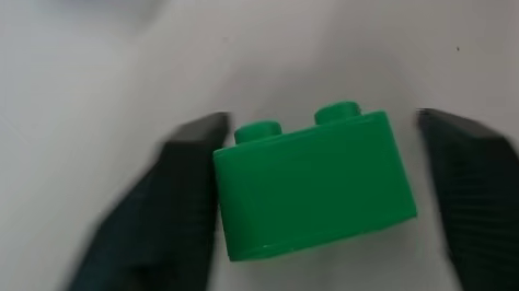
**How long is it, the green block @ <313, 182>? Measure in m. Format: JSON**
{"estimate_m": 0.037}

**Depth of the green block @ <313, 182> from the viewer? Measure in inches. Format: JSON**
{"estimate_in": 3.3}

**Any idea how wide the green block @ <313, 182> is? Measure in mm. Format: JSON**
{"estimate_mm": 22}

